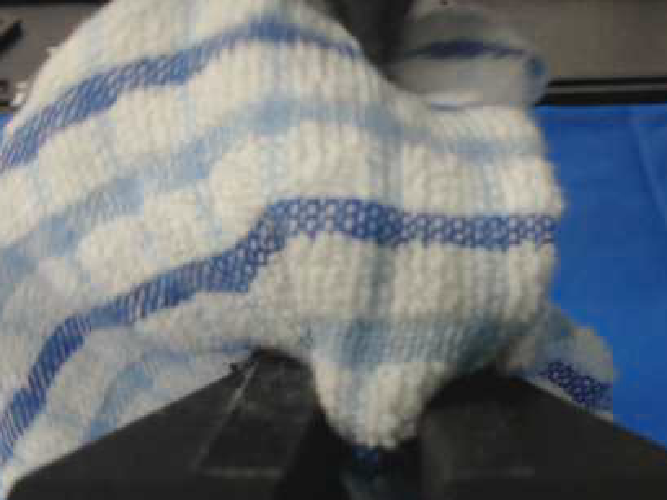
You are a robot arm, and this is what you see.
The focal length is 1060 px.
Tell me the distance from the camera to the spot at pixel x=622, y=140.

61.4 cm

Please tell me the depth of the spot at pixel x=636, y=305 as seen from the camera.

51.0 cm

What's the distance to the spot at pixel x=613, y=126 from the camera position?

62.5 cm

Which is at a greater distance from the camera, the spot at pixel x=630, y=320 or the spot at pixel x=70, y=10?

The spot at pixel x=70, y=10

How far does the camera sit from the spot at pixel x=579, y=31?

72.0 cm

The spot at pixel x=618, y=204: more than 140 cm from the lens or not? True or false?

False

